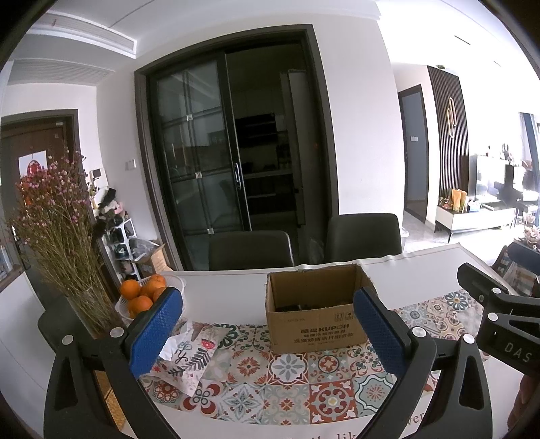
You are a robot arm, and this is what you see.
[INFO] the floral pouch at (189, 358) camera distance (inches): 14.9
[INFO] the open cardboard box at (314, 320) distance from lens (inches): 15.0
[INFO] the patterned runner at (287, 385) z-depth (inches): 13.8
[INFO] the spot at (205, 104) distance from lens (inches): 55.2
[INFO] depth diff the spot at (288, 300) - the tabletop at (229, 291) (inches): -6.5
